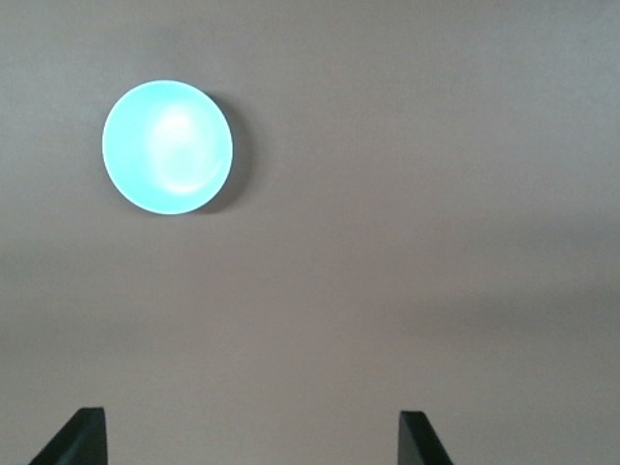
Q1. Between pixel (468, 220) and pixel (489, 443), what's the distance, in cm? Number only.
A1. 24.4

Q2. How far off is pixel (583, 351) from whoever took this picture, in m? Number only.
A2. 0.524

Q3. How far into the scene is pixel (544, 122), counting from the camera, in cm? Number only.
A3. 48.6

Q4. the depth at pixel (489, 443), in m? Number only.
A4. 0.545

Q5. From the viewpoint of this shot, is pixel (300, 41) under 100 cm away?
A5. yes

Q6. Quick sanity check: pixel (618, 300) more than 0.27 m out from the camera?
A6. yes

